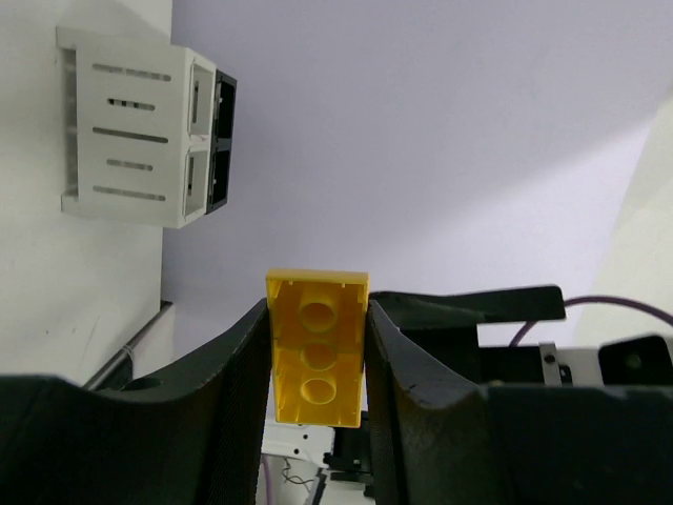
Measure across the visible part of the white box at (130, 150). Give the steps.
Real span ≈ 18.7 cm
Opposite edges: (126, 221), (137, 40)
Apparent span = √((137 − 126)² + (221 − 40)²) = 181 px
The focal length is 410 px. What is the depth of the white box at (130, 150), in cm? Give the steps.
Distance = focal length × real span / apparent span = 410 × 18.7 / 181 = 42.4 cm
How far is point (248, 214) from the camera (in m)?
0.791
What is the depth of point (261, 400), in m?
0.117
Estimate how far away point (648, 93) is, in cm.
72.1
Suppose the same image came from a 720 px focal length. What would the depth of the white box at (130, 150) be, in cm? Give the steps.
Distance = focal length × real span / apparent span = 720 × 18.7 / 181 = 74.4 cm
